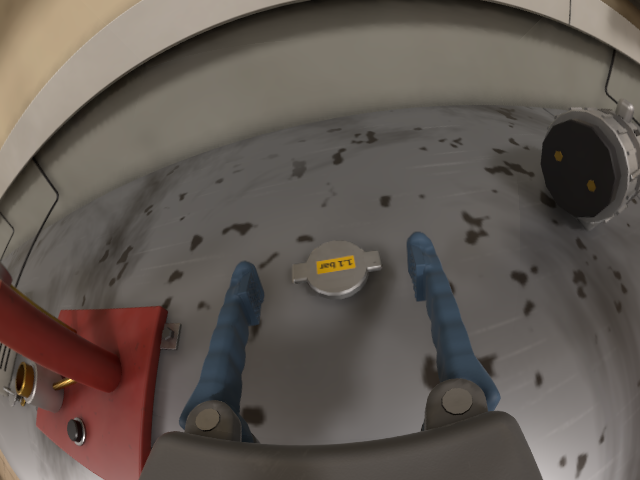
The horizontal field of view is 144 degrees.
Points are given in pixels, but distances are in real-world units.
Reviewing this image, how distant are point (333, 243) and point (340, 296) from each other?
0.048 metres

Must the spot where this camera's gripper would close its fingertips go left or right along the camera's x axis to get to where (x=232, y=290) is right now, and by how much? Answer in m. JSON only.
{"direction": "left", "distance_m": 0.062}

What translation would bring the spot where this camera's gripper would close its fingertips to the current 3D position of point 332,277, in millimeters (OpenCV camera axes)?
(1, 9, 16)

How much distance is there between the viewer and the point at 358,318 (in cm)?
19.3

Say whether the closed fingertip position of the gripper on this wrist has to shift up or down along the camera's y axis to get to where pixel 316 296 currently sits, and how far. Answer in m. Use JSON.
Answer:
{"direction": "down", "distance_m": 0.028}

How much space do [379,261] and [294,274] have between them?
6.7cm

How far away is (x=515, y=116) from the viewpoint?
0.356 metres

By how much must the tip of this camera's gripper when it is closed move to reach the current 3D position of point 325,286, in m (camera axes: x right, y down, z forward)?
(-0.004, 0.015, 0.012)

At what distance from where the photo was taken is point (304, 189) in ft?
1.009

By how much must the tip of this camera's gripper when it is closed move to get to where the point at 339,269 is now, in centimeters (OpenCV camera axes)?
(0.7, 0.3, 1.9)

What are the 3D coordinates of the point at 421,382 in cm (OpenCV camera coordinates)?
(7.2, 10.1, 15.1)

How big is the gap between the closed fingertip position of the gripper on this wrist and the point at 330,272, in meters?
0.020

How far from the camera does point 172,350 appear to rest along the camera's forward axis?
0.200 meters

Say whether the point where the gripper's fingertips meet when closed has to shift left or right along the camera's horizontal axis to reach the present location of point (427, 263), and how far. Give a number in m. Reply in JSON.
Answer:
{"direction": "right", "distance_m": 0.050}

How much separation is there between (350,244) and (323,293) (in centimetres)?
4.8

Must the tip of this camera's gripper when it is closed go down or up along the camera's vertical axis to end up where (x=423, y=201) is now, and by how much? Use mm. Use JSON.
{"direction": "up", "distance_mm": 61}

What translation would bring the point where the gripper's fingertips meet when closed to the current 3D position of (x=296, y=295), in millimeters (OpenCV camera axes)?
(-29, 29, 42)

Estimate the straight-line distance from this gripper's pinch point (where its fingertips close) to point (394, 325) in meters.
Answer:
0.068

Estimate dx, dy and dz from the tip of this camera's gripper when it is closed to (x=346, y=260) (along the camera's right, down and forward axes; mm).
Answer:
(12, -3, 23)

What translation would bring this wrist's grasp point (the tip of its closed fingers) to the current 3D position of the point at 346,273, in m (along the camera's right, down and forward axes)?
(0.012, 0.006, 0.016)
